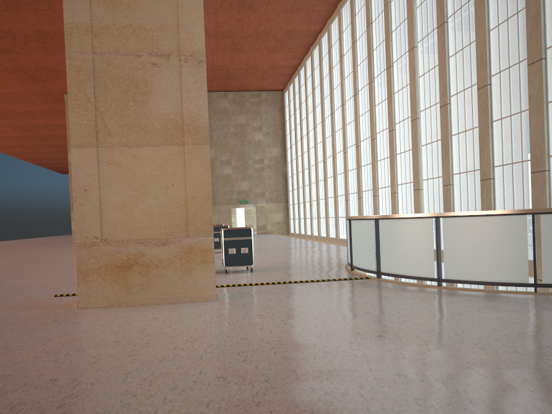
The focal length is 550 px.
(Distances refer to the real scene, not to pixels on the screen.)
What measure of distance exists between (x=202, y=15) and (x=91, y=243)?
5.65 meters

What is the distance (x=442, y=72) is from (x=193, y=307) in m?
17.8

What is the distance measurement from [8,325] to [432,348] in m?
7.75

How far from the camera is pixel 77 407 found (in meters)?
5.33

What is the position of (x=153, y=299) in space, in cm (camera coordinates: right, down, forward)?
(-273, 206, 1207)

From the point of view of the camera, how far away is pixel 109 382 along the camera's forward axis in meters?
6.17

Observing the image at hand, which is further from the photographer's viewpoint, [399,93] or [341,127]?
[341,127]

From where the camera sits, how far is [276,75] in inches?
2368

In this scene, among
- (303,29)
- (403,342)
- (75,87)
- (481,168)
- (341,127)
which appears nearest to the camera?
(403,342)

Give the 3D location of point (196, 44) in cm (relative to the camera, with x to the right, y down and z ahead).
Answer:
(-179, -363, 1240)

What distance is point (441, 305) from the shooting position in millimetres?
10420

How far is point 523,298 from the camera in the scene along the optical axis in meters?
10.9

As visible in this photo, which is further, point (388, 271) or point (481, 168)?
point (481, 168)

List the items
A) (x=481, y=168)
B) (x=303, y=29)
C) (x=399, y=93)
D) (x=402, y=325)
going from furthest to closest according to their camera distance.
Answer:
(x=303, y=29)
(x=399, y=93)
(x=481, y=168)
(x=402, y=325)

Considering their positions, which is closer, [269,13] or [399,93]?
[399,93]

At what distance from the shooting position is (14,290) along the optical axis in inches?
634

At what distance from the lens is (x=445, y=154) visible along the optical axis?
80.1 ft

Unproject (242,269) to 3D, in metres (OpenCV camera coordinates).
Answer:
(-1.21, 2.28, 19.74)

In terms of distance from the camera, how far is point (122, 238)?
1207 centimetres

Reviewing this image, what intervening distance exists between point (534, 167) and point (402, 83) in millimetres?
12676

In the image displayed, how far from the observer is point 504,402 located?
5.03 m

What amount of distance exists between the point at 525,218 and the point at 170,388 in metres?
8.75

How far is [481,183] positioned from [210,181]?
13.1m
